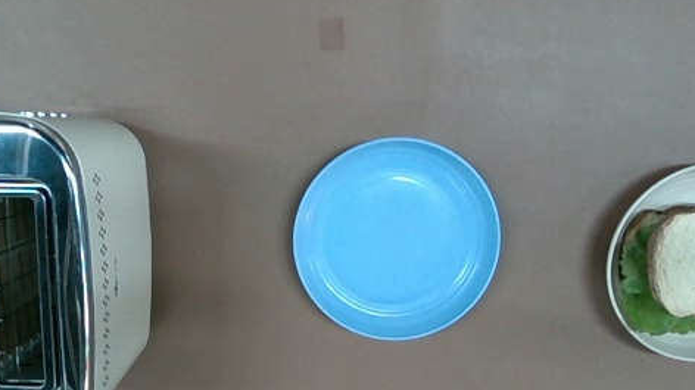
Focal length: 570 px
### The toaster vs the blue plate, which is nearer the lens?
the toaster

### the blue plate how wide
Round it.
about 20 centimetres

